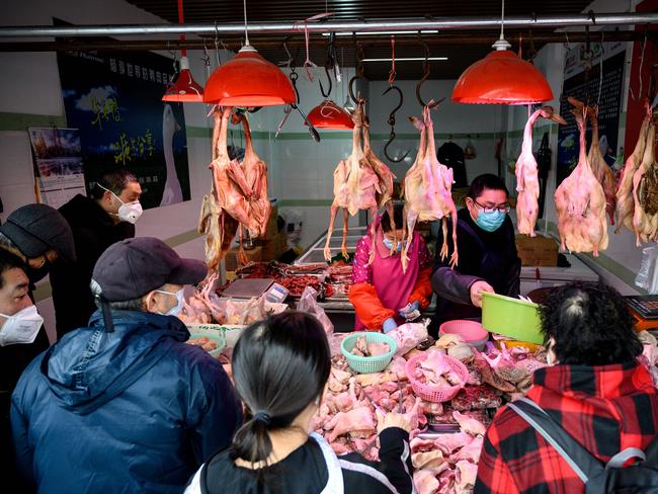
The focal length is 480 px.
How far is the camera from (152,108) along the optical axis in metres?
5.77

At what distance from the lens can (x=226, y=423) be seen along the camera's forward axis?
1845 millimetres

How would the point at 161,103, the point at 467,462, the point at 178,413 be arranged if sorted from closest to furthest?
the point at 178,413
the point at 467,462
the point at 161,103

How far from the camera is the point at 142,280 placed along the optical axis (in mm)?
1829

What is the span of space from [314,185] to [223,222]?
748 cm

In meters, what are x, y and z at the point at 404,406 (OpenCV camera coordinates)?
(0.38, 0.79, 2.41)

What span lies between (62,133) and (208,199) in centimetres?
203

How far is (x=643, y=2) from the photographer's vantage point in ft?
13.7

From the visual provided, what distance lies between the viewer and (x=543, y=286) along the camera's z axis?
5.23 m

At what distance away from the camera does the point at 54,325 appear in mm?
4191

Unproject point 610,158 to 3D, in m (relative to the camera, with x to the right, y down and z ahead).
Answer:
(2.79, -0.88, 4.80)

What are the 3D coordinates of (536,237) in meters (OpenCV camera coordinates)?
(2.49, -0.12, 5.83)

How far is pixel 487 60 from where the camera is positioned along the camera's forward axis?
2.17 meters

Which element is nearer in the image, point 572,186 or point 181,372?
point 181,372

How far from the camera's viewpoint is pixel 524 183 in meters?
3.02

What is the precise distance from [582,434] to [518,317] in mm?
1018

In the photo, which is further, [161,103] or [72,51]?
[161,103]

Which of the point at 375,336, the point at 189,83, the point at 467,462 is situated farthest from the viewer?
the point at 189,83

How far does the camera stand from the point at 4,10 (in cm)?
369

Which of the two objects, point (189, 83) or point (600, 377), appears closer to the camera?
point (600, 377)

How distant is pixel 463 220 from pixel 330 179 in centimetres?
692

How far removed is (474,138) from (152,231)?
29.7 feet

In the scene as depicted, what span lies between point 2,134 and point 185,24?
1.99 m
